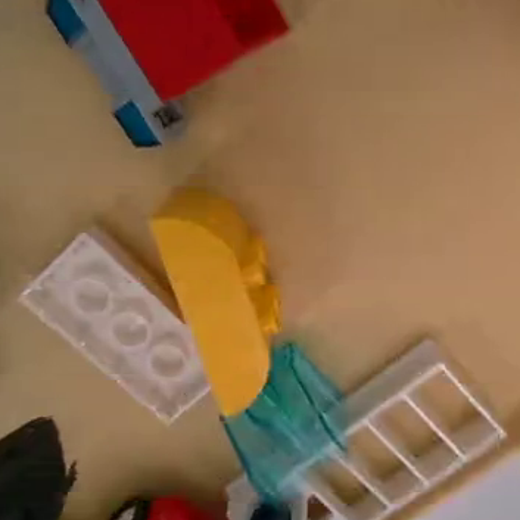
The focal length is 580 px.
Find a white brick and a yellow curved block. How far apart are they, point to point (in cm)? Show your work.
White brick: pixel (121, 324), depth ≈ 18.4 cm
Yellow curved block: pixel (212, 307), depth ≈ 16.2 cm
Offset across the image ≈ 3.4 cm
Depth offset = 18.4 - 16.2 = 2.2 cm
Distance = √(offset across the image² + depth offset²) = √(3.4² + 2.2²) = 4.0 cm
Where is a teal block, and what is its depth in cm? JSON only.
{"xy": [289, 427], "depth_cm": 18.7}
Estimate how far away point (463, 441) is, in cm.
20.5
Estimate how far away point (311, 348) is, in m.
0.202
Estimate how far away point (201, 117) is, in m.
0.176
